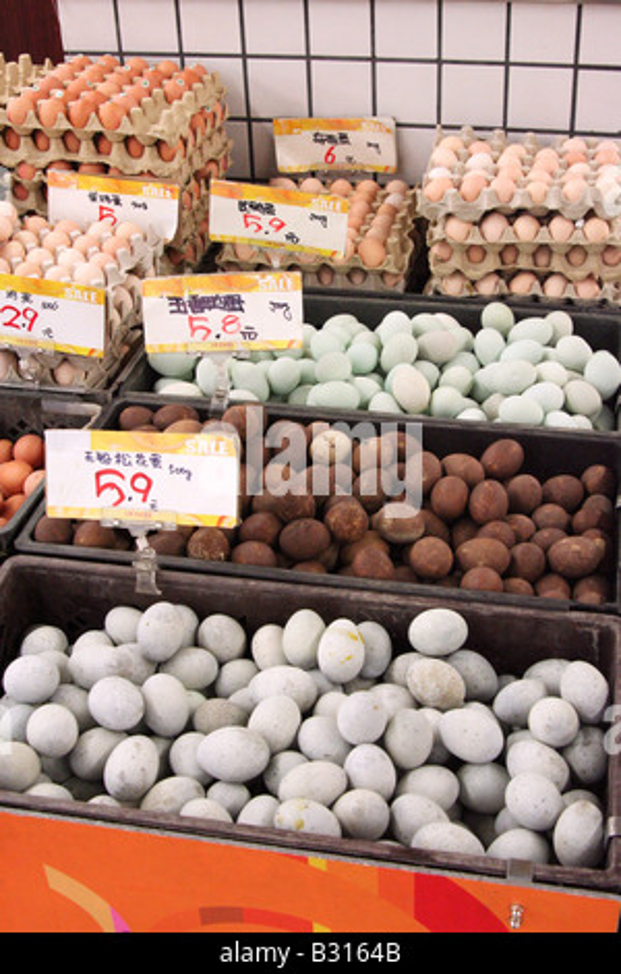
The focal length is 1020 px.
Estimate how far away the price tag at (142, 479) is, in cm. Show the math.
Endpoints: (45, 478), (239, 480)
Real size ≈ 30.9 cm
Apparent size = √((239 − 45)² + (480 − 478)²) = 194 px
Depth = focal length × real size ÷ apparent size = 1020 × 30.9 ÷ 194 = 162.5 cm
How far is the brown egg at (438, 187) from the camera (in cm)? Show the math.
Endpoints: (423, 188), (453, 188)
Real size ≈ 6.9 cm
Apparent size = 453 − 423 = 30 px
Depth = focal length × real size ÷ apparent size = 1020 × 6.9 ÷ 30 = 234.6 cm
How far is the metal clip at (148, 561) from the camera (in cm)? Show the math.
Endpoints: (141, 535), (149, 595)
Real size ≈ 10.0 cm
Apparent size = √((149 − 141)² + (595 − 535)²) = 61 px
Depth = focal length × real size ÷ apparent size = 1020 × 10.0 ÷ 61 = 167.2 cm
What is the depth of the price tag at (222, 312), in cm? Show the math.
Endpoints: (142, 316), (303, 310)
Real size ≈ 32.3 cm
Apparent size = √((303 − 142)² + (316 − 310)²) = 161 px
Depth = focal length × real size ÷ apparent size = 1020 × 32.3 ÷ 161 = 204.6 cm
